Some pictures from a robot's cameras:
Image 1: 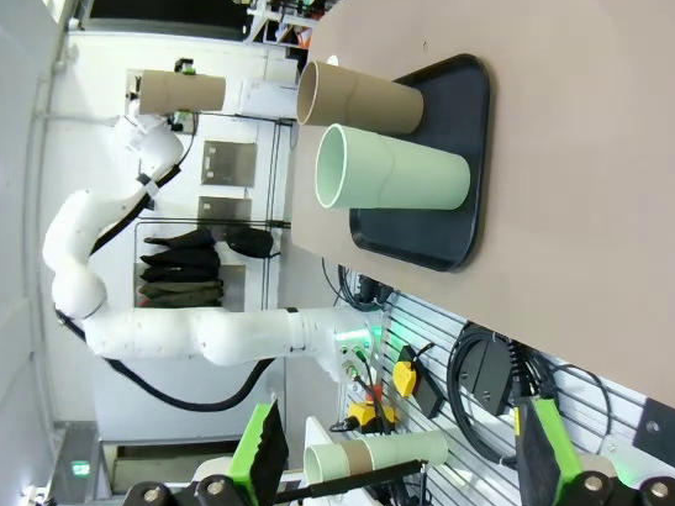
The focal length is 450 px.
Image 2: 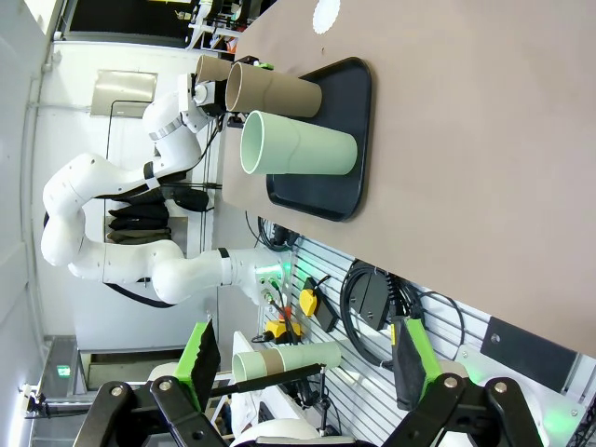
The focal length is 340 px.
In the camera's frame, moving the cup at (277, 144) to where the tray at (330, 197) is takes 8 centimeters right, 5 centimeters down and 14 centimeters forward.
